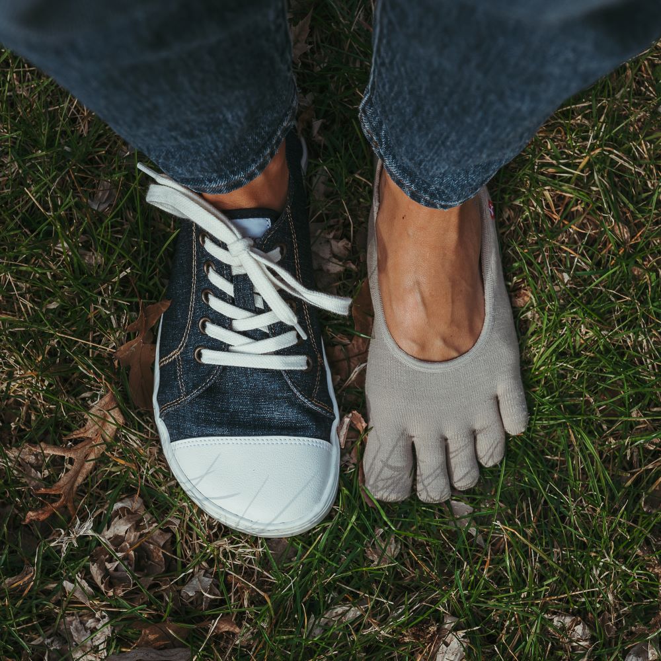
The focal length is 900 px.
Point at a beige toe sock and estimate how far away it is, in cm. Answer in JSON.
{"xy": [442, 391], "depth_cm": 53.6}
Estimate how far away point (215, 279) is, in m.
0.517
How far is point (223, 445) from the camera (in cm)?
51.5
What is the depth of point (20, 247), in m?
0.562
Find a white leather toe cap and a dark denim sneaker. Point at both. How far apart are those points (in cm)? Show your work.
White leather toe cap: pixel (259, 480), depth ≈ 51.3 cm
Dark denim sneaker: pixel (246, 362), depth ≈ 51.5 cm
Gap across the image ≈ 6.8 cm
Depth gap = 51.5 - 51.3 = 0.2 cm
Distance = √(gap across the image² + depth gap²) = √(6.8² + 0.2²) = 6.8 cm
